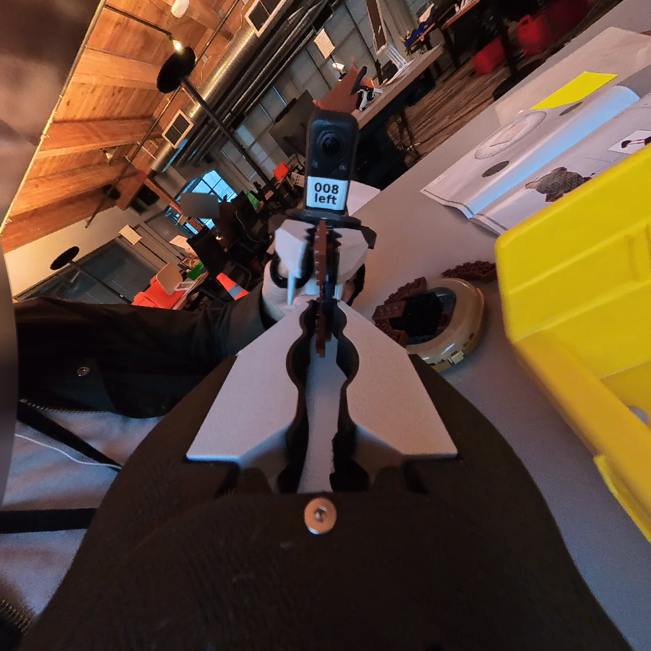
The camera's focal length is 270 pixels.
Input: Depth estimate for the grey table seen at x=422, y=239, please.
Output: 36.2 cm.
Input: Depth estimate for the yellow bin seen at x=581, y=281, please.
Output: 12.0 cm.
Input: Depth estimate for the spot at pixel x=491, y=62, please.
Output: 317.5 cm.
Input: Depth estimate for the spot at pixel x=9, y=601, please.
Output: 20.4 cm.
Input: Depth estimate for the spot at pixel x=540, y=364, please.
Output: 12.2 cm.
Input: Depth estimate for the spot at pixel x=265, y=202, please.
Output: 448.3 cm.
